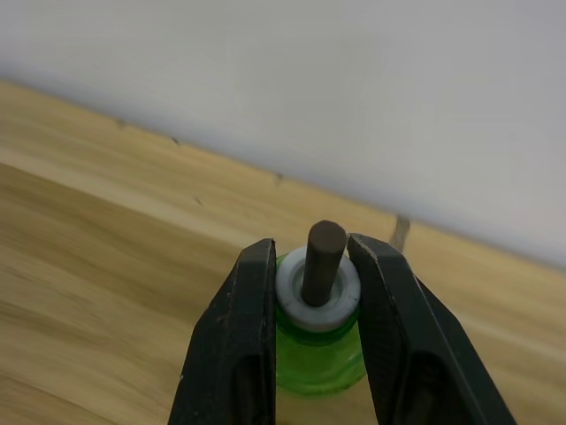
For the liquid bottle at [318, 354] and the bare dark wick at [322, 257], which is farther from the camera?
liquid bottle
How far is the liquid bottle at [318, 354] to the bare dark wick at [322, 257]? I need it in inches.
1.4
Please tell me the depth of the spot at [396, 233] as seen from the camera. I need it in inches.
7.8
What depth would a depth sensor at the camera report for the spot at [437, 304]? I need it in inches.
2.7
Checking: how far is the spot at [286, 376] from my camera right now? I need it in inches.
4.0
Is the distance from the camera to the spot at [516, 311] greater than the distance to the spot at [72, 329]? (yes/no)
Yes.
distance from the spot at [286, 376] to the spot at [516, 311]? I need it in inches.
5.9
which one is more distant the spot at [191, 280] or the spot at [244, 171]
spot at [244, 171]
